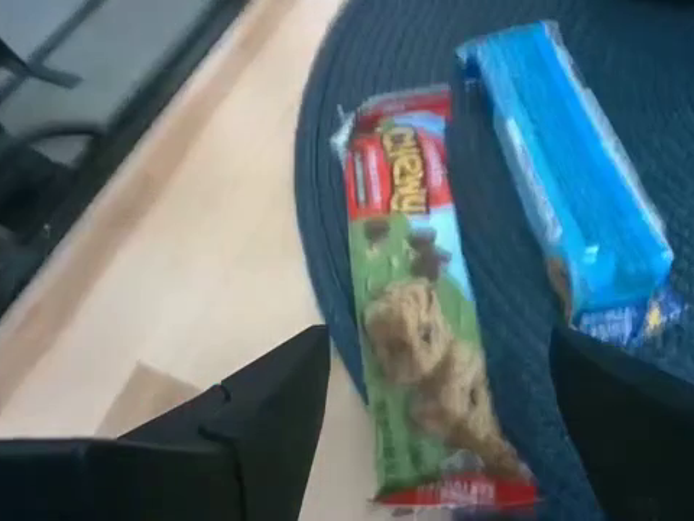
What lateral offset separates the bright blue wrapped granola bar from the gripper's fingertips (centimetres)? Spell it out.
Right four centimetres

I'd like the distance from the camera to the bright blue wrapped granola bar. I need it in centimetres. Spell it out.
Fourteen centimetres

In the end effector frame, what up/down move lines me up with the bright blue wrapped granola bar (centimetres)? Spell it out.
Up three centimetres

